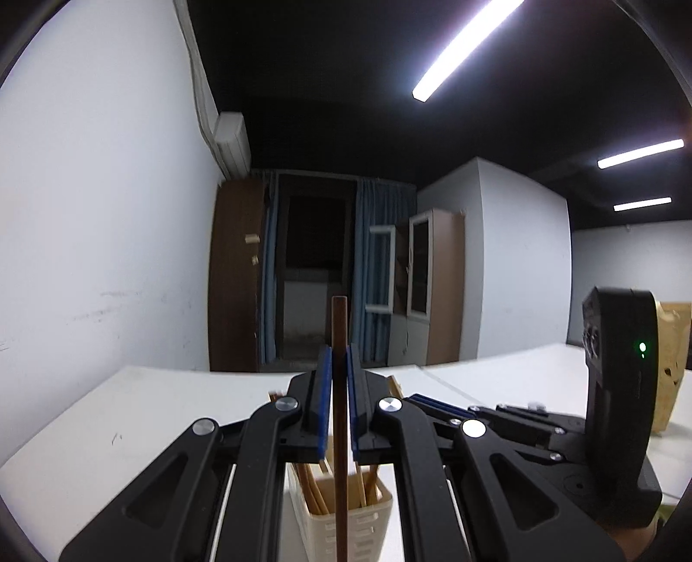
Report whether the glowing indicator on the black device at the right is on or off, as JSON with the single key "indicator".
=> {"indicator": "on"}
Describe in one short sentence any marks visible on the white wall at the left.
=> The wall has some faint, greyish scuff marks on its lower part.
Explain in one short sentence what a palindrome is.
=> A palindrome is a word or phrase that reads the same forwards and backwards.
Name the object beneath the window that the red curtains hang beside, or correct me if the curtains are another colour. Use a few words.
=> The curtains are blue, not red.
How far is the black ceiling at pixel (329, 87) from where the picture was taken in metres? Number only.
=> 1.66
